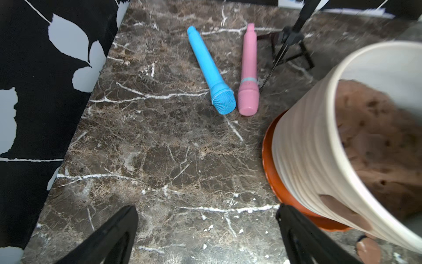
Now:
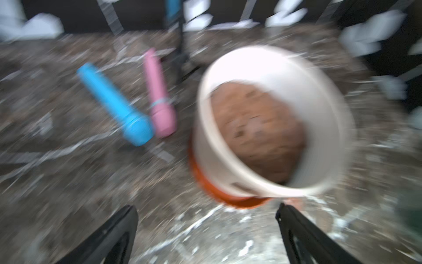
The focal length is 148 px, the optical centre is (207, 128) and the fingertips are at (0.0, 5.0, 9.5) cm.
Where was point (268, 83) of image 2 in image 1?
[406, 98]
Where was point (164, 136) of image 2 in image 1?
[246, 114]
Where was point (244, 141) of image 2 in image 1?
[353, 156]
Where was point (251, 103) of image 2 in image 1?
[373, 116]
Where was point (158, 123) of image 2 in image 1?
[243, 101]
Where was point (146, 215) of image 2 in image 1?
[208, 177]
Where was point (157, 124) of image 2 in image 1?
[242, 101]
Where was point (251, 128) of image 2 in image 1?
[361, 144]
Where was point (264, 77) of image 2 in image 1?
[403, 90]
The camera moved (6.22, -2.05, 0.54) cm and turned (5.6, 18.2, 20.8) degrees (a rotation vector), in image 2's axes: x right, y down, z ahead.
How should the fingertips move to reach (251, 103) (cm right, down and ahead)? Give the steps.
Match in image 1: (373, 116)
Lens distortion: small
With the camera's turn undone = (373, 116) rotated by (-5.6, -18.2, -20.8) degrees = (283, 94)
Parallax in x = 283 - 251 = 32 px
Pixels from centre = 283 - 207 = 76 px
Depth = (focal length * move right - pixels from centre * move ahead) / parallax = (148 * 6.22 - 76 * 0.54) / 32 = (920.56 - 41.04) / 32 = 879.52 / 32 = 27.5 cm
Right of the camera: about 8.3 cm
Down from the camera: about -4.2 cm
Offset = (right, down, depth) - fingertips = (8.3, -4.2, 27.5) - (0.0, 5.0, 9.5) = (8.3, -9.2, 18.0) cm
Is that point where the fingertips would close? no
